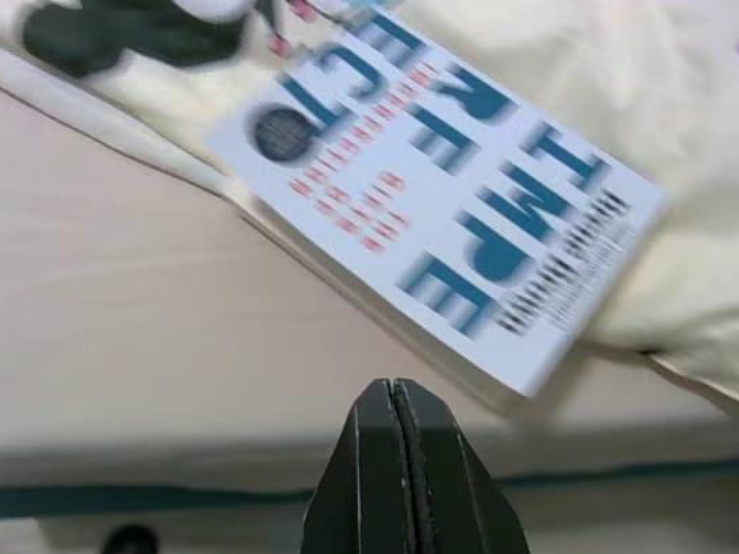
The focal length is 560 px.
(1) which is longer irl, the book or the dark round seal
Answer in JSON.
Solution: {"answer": "book"}
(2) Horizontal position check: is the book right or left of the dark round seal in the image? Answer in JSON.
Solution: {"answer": "right"}
